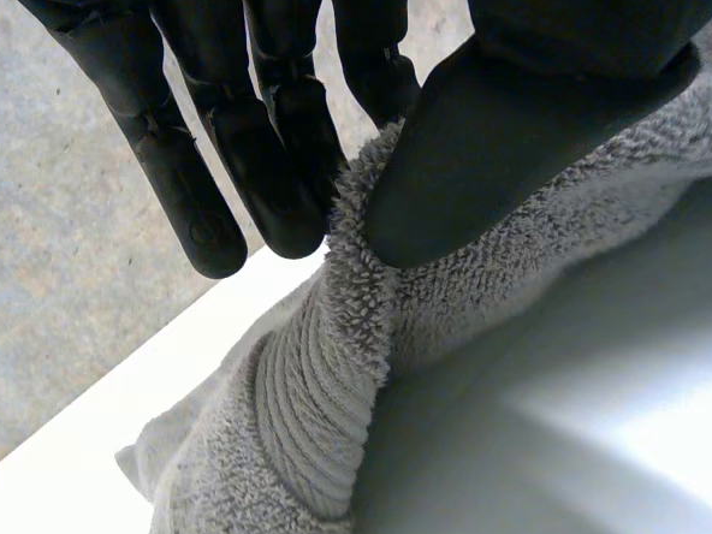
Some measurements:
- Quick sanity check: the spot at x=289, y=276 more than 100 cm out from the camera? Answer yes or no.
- No.
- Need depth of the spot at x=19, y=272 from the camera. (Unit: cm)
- Approx. 58.4 cm.
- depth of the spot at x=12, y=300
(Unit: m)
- Approx. 0.584 m.
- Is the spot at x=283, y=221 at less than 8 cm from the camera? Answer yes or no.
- No.
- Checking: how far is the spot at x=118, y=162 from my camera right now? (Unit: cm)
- Approx. 61.6 cm.
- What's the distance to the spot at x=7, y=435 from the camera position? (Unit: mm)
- Approx. 596 mm.
